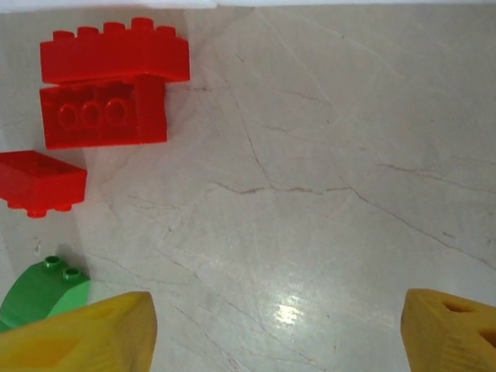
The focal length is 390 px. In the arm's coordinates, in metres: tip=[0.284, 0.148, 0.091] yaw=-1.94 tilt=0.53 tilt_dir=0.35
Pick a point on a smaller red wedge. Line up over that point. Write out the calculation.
Smaller red wedge: at (31, 180)
Where the gripper would land: (343, 234)
Error right in the image ≈ -0.153 m
Error up in the image ≈ 0.023 m
Image right, in the arm's axes = (cos(yaw), sin(yaw)) = (cos(-1.94), sin(-1.94)) = (-0.361, -0.933)
Image up, in the arm's axes = (-sin(yaw), cos(yaw)) = (0.933, -0.361)
Move = error right × image right + error up × image up = -0.153 × (-0.361, -0.933) + 0.023 × (0.933, -0.361) = (0.077, 0.134) m
Goal = tip + move = (0.284, 0.148) + (0.077, 0.134) = (0.361, 0.282) m
Length of the move = √(0.077² + 0.134²) = 0.155 m
Lined up already (within 0.02 m)? 0.155 ≥ 0.02, so no
